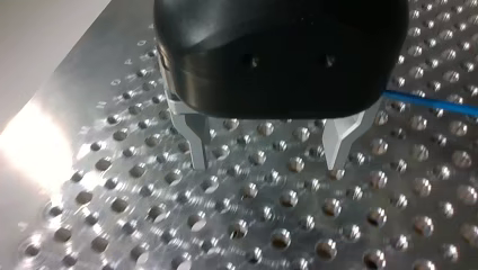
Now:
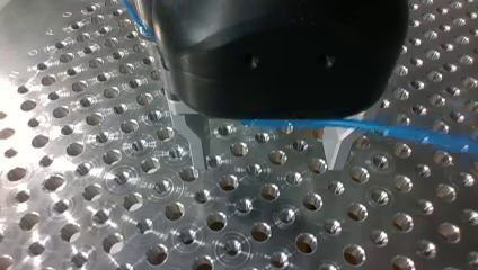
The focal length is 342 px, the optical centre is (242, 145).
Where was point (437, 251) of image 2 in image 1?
out of view
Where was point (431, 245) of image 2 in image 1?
out of view
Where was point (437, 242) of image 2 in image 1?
out of view
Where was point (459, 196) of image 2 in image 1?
out of view
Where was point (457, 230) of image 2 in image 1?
out of view
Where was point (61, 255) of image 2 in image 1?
out of view
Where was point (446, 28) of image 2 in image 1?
out of view
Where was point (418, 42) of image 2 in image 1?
out of view
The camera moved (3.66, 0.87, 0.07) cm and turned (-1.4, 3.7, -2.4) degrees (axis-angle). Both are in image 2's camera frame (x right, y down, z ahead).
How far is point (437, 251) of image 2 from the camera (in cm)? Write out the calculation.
In image 1: out of view, so can't triangulate
Depth by eye ≈ 14.7 cm
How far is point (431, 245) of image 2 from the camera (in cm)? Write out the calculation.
In image 1: out of view, so can't triangulate
Depth by eye ≈ 14.8 cm
